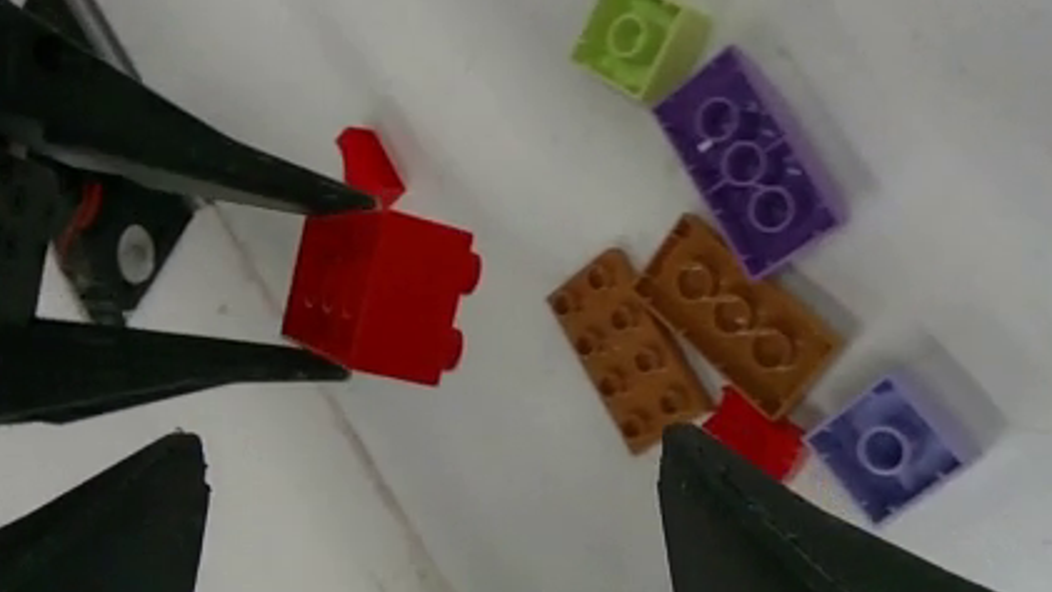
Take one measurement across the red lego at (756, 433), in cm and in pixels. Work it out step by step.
True span ≈ 2.8 cm
Opposite edges: (718, 410), (799, 460)
Span in the image = √((799 - 718)² + (460 - 410)²) = 95 px
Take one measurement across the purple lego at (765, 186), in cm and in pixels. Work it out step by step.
True span ≈ 6.1 cm
Opposite edges: (698, 75), (802, 248)
Span in the image = √((802 - 698)² + (248 - 75)²) = 202 px
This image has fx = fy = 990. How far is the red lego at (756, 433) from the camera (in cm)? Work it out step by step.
Distance from the camera = focal length × true span / span in the image = 990 × 2.8 / 95 = 29.2 cm
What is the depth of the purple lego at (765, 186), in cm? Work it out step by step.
Distance from the camera = focal length × true span / span in the image = 990 × 6.1 / 202 = 29.9 cm
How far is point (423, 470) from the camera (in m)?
0.40
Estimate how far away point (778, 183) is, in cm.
28.1
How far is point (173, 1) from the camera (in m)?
0.49
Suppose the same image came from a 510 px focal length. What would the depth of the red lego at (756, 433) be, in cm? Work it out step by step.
Distance from the camera = focal length × true span / span in the image = 510 × 2.8 / 95 = 15.0 cm
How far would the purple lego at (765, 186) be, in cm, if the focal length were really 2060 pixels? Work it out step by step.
Distance from the camera = focal length × true span / span in the image = 2060 × 6.1 / 202 = 62.2 cm
